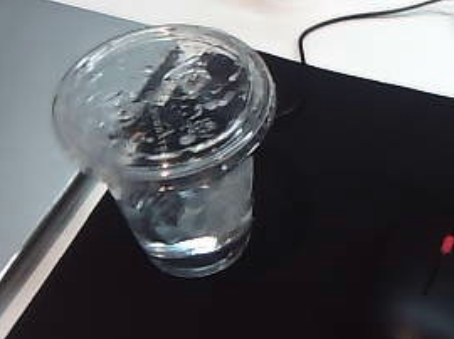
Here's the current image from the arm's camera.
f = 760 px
Does the coffee cup at (172, 156) surpass 40 millimeters in width?
Yes

Along the viewing direction, how far away is the coffee cup at (172, 156)?
317 millimeters

